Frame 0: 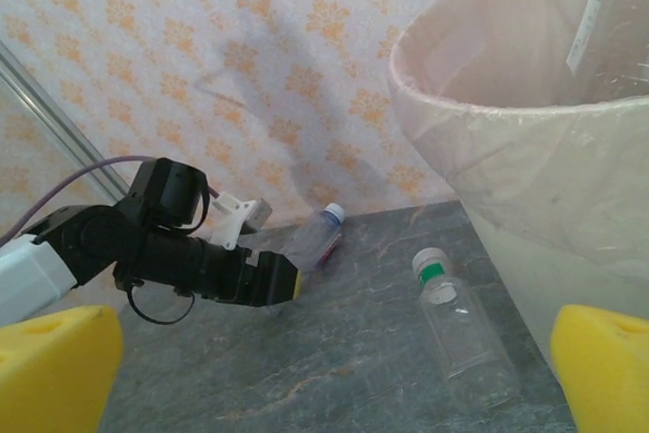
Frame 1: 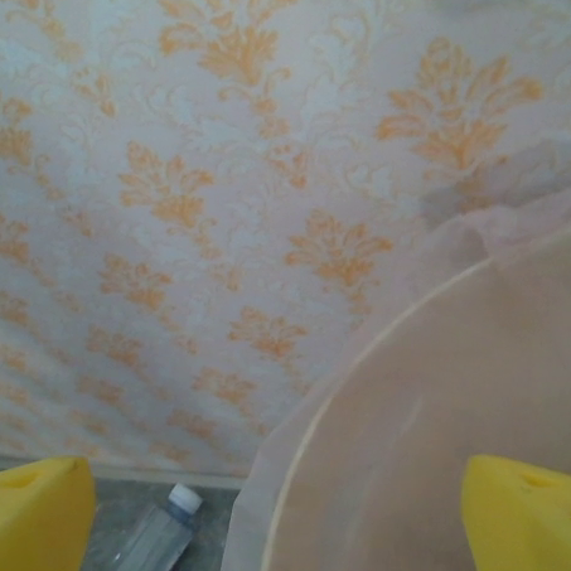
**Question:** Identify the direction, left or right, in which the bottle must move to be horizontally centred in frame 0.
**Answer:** left

